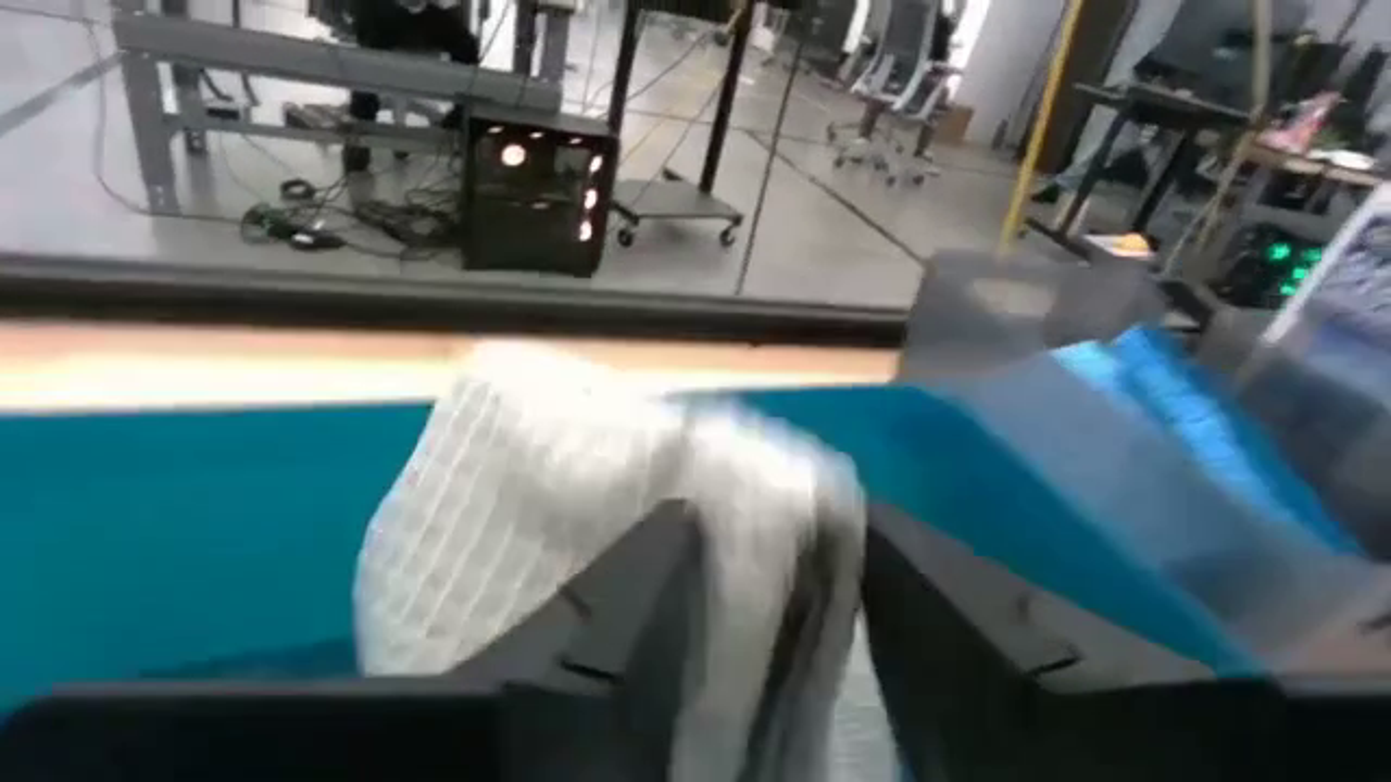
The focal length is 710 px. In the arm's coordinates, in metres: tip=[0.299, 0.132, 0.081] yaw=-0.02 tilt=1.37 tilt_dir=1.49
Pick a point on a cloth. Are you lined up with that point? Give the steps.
Cloth: at (553, 455)
Spot straight below the gripper: (766, 520)
Error right in the picture ~ -0.034 m
Error up in the picture ~ 0.012 m
Picture right, in the arm's axes = (cos(yaw), sin(yaw)) = (cos(-0.02), sin(-0.02)) = (1.000, -0.020)
Picture up, in the arm's axes = (-sin(yaw), cos(yaw)) = (0.020, 1.000)
Move = error right * picture right + error up * picture up = -0.034 * (1.000, -0.020) + 0.012 * (0.020, 1.000) = (-0.034, 0.013) m
Target = tip + move = (0.299, 0.132) + (-0.034, 0.013) = (0.265, 0.145) m
Length of the move = sqrt((-0.034)**2 + 0.013**2) = 0.036 m
Lined up (within 0.02 m)? 0.036 >= 0.02, so no
